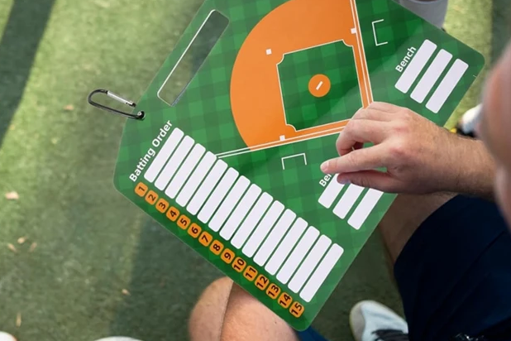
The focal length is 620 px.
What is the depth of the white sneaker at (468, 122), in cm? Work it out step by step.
Edges: (478, 104), (473, 137)
Physical span across the view ≈ 7.0 cm
Apparent span = sqrt((478 - 473)^2 + (137 - 104)^2) = 33 px
Depth = focal length * physical span / apparent span = 620 * 7.0 / 33 = 131.5 cm
